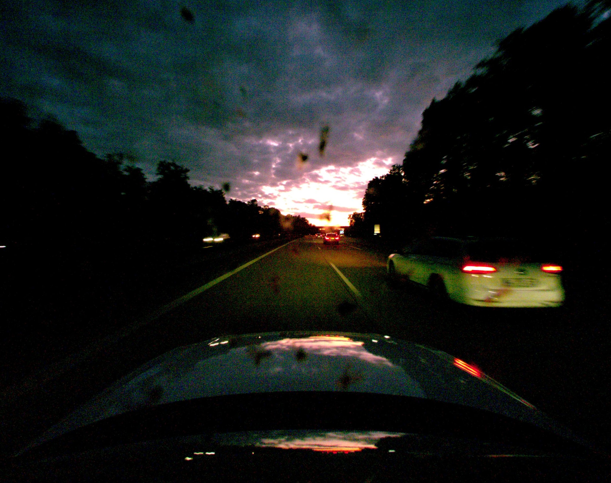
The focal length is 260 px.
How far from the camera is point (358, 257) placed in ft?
52.9

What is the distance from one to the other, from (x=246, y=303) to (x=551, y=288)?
4879mm

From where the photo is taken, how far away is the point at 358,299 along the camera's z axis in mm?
6019

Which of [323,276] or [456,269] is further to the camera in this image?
[323,276]

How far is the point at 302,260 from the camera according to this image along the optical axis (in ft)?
46.5

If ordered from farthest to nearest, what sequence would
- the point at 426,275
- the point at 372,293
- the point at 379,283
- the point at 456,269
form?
the point at 379,283, the point at 372,293, the point at 426,275, the point at 456,269

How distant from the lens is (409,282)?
275 inches

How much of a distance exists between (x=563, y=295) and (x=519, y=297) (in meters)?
0.42

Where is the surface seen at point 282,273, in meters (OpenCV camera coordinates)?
(-0.86, 1.17, 9.89)

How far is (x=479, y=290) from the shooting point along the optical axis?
416 cm

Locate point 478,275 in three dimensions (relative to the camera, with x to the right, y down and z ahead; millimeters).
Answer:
(2673, 511, 4208)

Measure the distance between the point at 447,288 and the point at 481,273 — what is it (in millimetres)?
1009

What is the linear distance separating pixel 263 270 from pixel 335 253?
937 cm

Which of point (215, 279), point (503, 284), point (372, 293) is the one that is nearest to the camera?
point (503, 284)

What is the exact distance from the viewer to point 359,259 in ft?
49.1

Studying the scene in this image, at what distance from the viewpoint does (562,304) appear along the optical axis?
132 inches

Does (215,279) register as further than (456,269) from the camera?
Yes

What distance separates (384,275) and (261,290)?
14.9 ft

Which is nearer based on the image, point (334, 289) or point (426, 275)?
point (426, 275)

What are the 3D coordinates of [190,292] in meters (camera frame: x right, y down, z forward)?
(-2.93, 1.28, 6.69)

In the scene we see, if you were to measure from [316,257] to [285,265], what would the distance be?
13.1 feet

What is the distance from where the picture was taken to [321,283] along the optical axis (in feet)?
25.9

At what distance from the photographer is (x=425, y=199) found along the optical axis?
6522 cm
